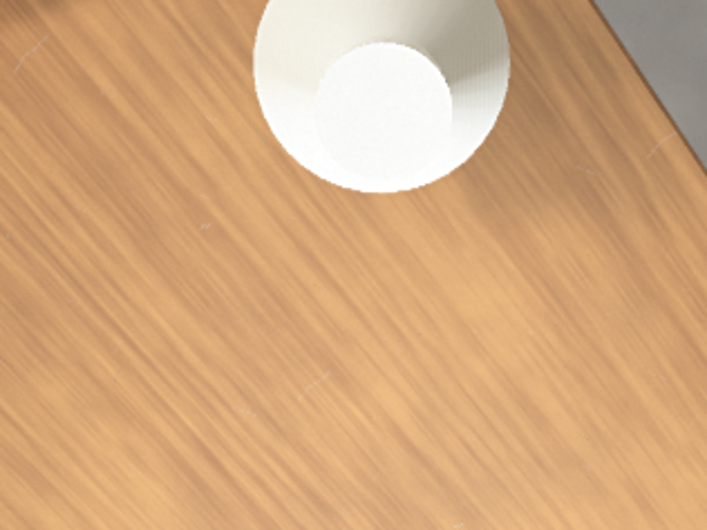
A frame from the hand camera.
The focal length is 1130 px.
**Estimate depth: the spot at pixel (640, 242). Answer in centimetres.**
That's 46.7 centimeters.

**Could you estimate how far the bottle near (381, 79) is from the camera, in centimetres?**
Roughly 24.4 centimeters.

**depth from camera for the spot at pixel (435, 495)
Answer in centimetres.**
I'd estimate 50.7 centimeters.

